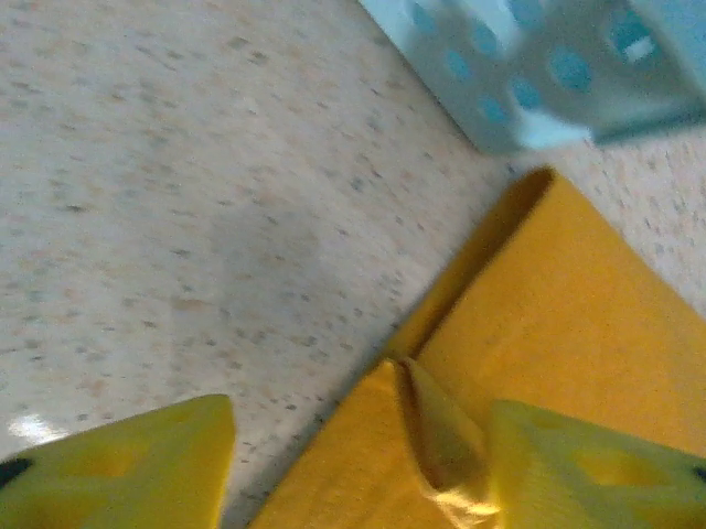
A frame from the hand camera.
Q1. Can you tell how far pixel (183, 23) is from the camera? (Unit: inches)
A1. 4.6 inches

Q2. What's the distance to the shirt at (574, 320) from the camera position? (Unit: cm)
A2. 14.4 centimeters

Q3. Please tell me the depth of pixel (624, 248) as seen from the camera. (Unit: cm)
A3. 14.6 centimeters

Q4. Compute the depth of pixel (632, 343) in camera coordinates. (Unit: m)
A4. 0.150 meters

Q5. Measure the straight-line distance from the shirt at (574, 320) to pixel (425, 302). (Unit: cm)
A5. 5.3 centimeters

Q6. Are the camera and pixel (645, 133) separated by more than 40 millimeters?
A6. Yes

